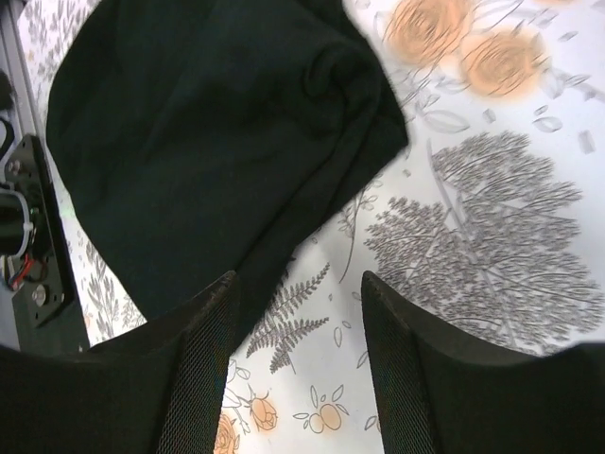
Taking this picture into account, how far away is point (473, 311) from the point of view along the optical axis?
0.515 ft

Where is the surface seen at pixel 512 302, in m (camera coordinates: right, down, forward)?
(0.085, 0.029, 0.149)

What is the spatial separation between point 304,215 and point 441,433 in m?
0.132

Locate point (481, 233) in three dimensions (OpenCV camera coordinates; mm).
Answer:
(76, 1, 157)

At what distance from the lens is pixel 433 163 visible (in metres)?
0.170

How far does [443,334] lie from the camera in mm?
84

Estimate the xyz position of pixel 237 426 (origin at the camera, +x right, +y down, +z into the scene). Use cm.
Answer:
(-3.9, 11.7, 22.1)

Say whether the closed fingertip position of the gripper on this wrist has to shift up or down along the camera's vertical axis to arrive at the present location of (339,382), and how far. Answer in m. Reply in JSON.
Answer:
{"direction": "down", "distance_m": 0.058}

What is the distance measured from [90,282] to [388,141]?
27.8 centimetres

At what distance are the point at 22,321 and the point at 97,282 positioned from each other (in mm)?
148

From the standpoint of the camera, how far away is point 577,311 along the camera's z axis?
0.452 feet

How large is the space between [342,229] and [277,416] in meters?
0.111

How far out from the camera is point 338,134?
17.7 centimetres

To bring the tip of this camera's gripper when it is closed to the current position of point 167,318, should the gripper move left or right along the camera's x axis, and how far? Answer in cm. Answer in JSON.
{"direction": "left", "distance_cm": 3.4}

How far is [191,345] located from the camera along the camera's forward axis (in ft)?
0.278

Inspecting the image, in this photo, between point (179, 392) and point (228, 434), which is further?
point (228, 434)

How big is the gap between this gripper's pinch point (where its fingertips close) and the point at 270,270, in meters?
0.051

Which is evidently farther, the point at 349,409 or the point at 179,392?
the point at 349,409

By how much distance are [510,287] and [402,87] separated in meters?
0.104

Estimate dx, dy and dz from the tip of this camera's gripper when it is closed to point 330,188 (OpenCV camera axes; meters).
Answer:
(0.015, -0.040, 0.031)

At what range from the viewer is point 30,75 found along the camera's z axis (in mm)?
405

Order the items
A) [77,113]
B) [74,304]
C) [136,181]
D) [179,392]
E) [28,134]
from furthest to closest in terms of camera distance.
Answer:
[28,134] → [74,304] → [77,113] → [136,181] → [179,392]

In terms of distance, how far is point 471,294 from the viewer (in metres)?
0.158

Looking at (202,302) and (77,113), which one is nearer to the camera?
(202,302)

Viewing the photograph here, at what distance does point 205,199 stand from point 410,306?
0.146 meters

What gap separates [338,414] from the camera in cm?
18.6

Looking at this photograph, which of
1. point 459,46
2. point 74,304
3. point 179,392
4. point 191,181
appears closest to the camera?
point 179,392
